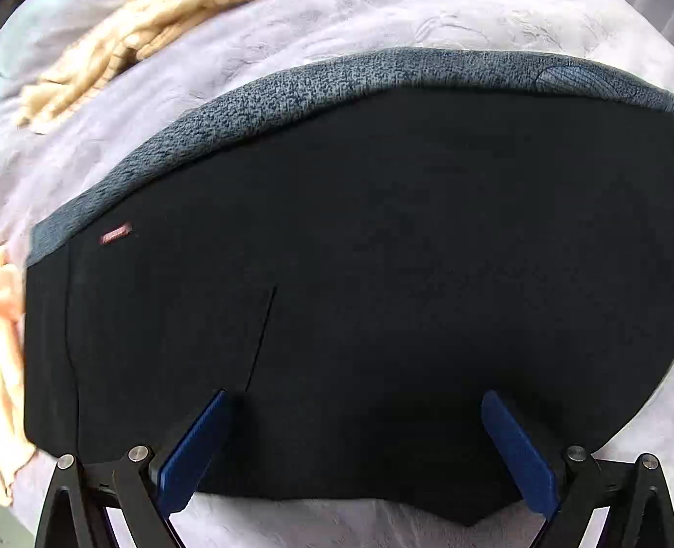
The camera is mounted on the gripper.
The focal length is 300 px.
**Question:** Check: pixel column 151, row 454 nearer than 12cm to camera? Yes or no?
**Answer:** yes

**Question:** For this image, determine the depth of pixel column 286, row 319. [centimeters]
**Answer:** 12.0cm

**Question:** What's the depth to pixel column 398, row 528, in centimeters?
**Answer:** 8.7cm

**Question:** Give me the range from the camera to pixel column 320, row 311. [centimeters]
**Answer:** 11.8cm

